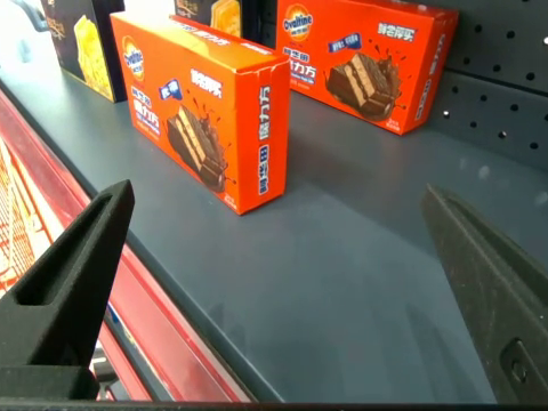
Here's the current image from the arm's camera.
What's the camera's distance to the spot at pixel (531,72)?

approx. 30.3cm

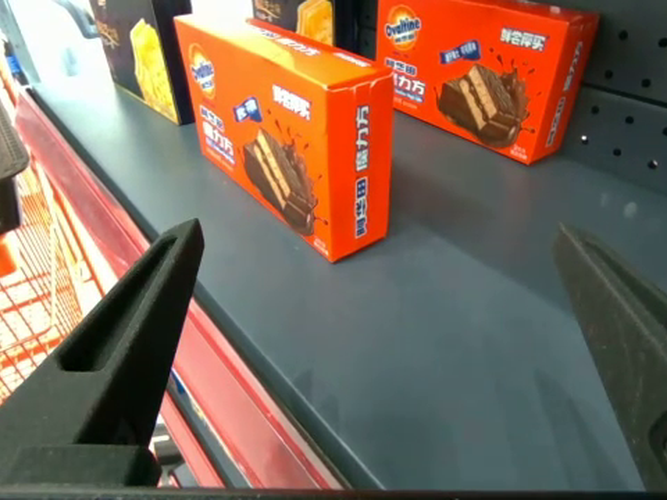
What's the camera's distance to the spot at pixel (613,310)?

approx. 9.4cm

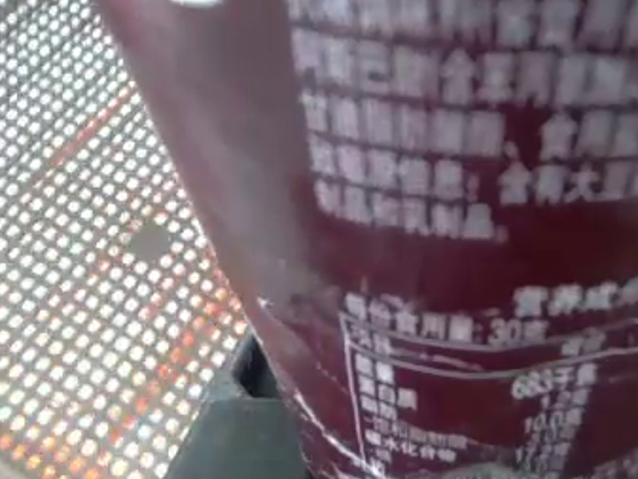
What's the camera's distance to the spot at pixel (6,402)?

approx. 38.5cm

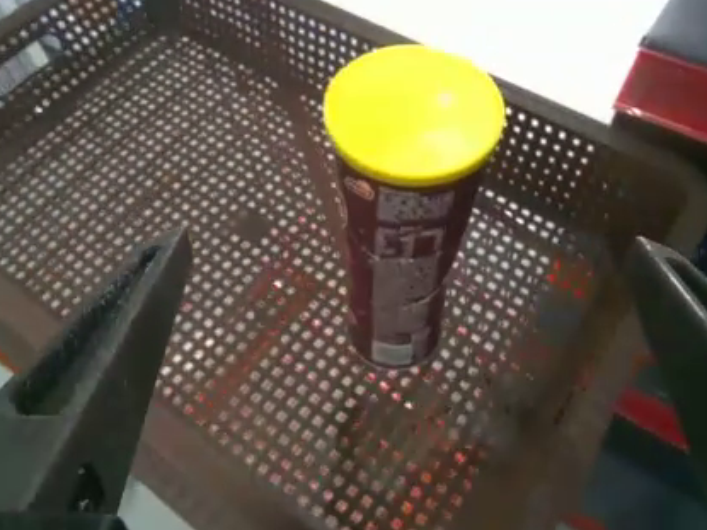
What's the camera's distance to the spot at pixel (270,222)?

approx. 44.7cm

